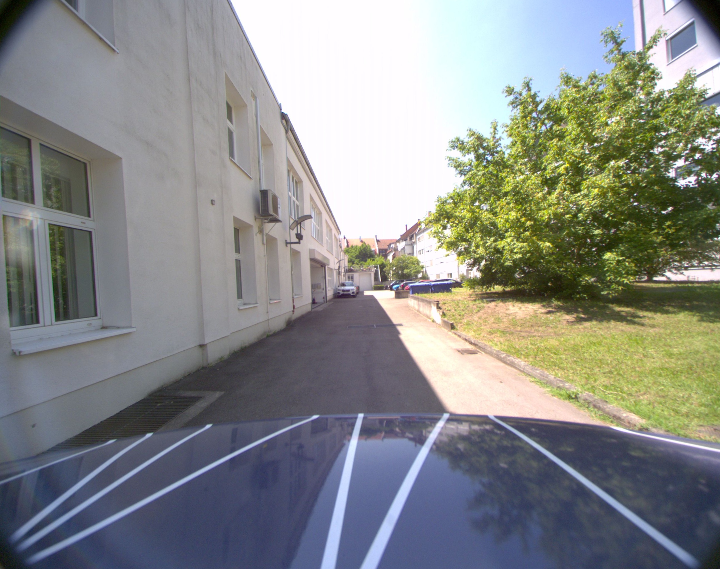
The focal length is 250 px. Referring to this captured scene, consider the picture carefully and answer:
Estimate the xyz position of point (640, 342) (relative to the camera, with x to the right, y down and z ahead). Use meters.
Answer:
(5.36, 1.06, 4.86)

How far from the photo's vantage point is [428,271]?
184 feet

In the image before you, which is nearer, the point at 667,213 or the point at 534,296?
the point at 667,213

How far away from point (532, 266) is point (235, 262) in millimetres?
8932

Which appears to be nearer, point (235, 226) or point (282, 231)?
point (235, 226)

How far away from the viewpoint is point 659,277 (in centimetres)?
1296

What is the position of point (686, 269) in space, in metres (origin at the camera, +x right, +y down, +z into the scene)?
(15.65, -0.86, 12.16)

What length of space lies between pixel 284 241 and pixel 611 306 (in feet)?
35.7

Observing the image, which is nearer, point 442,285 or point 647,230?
point 647,230

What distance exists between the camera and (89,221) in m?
3.29

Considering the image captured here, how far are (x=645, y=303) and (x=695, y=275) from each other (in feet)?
42.6

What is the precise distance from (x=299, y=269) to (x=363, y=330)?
221 inches

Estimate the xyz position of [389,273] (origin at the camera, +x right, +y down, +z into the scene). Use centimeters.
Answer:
(625, -308, 5692)

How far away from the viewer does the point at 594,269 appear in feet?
25.0

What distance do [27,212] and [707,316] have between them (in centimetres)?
1187

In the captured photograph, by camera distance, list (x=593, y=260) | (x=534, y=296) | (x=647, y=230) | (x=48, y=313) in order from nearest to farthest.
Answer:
1. (x=48, y=313)
2. (x=647, y=230)
3. (x=593, y=260)
4. (x=534, y=296)

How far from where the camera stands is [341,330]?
31.0 ft

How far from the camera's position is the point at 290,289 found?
1064 cm

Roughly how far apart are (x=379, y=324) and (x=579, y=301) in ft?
21.3

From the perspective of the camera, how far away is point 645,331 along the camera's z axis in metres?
5.31

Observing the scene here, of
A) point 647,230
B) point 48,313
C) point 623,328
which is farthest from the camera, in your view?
point 647,230

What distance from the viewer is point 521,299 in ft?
32.7

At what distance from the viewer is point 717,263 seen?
38.2 feet
